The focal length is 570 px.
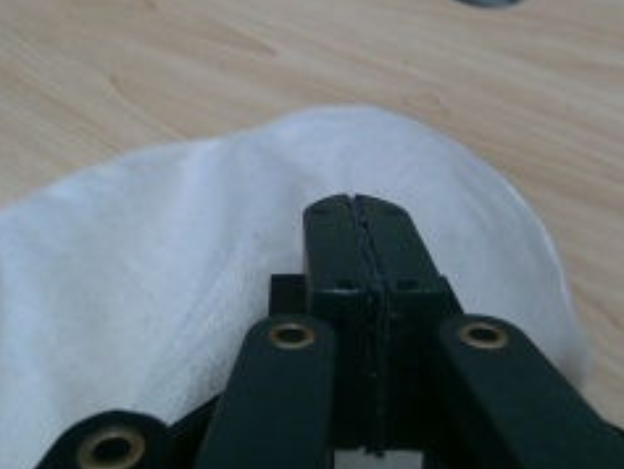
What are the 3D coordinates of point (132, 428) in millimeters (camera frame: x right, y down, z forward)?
(-19, 21, 61)

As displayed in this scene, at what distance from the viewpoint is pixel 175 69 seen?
0.251 meters

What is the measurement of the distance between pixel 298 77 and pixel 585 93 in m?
0.123

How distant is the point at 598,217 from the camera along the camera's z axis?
20.7 centimetres

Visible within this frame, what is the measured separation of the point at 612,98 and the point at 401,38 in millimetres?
94

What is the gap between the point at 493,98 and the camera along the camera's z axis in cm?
24.0

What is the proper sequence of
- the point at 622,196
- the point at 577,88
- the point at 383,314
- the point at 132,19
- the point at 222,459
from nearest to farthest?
1. the point at 222,459
2. the point at 383,314
3. the point at 622,196
4. the point at 577,88
5. the point at 132,19

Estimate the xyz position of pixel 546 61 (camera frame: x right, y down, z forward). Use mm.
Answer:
(104, -77, 252)

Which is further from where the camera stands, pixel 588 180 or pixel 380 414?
pixel 588 180

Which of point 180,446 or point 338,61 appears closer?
point 180,446

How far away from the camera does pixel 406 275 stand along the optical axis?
0.281ft

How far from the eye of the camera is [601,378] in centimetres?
17.6

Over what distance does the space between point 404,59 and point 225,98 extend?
3.23 inches

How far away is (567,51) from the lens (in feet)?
0.840

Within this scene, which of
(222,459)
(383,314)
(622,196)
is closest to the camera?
(222,459)

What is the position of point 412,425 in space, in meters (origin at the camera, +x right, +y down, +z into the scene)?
(0.014, 0.027, 0.083)

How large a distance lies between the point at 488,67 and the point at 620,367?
0.450 feet

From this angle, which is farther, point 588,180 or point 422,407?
point 588,180

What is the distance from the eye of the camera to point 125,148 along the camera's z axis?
227 mm

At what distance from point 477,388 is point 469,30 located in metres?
0.237

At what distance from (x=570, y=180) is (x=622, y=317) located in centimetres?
5.6

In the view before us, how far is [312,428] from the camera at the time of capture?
0.058m

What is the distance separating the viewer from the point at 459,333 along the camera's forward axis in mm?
74
